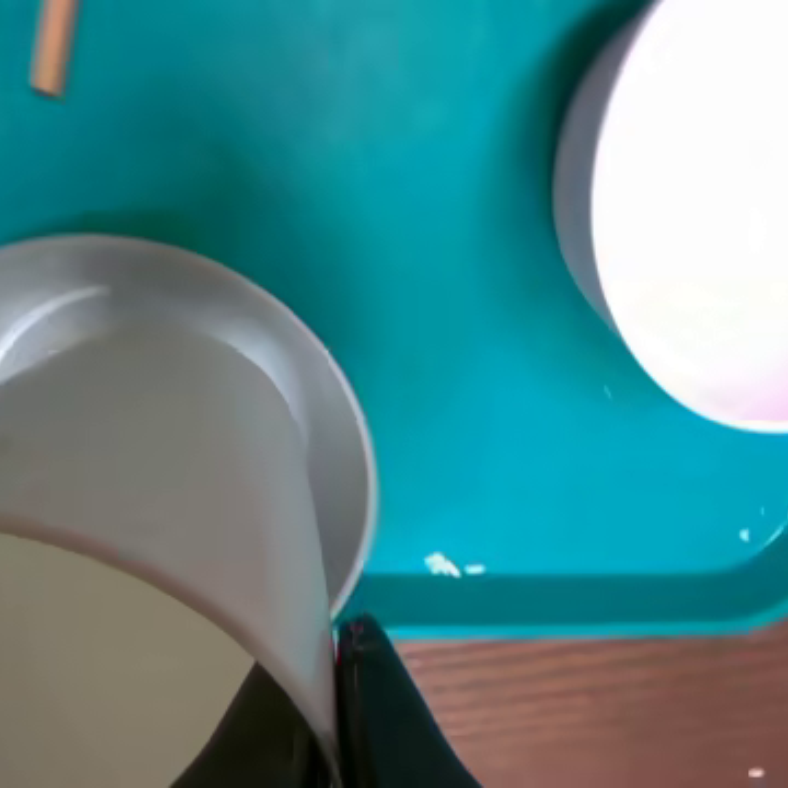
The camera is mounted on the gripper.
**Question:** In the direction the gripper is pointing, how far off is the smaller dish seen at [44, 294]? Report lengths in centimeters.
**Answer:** 8.9

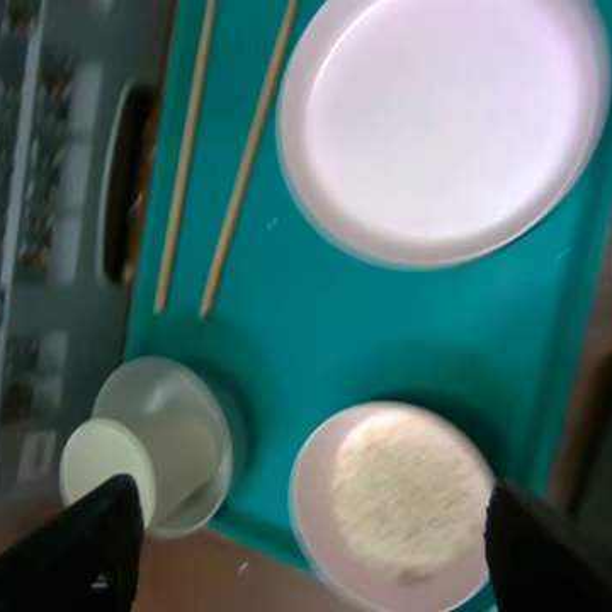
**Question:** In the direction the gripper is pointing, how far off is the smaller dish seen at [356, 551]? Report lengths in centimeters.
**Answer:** 17.6

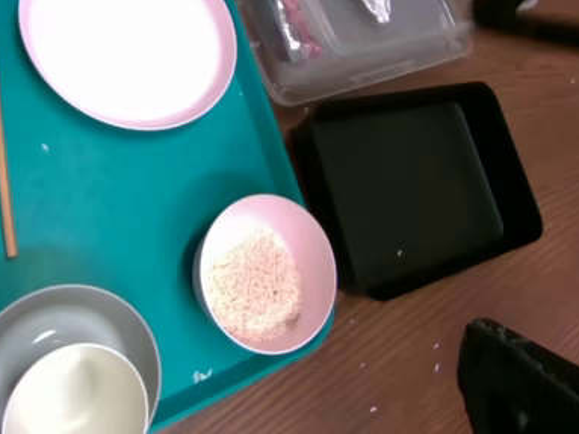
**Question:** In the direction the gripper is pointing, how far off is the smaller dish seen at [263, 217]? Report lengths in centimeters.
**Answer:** 28.4

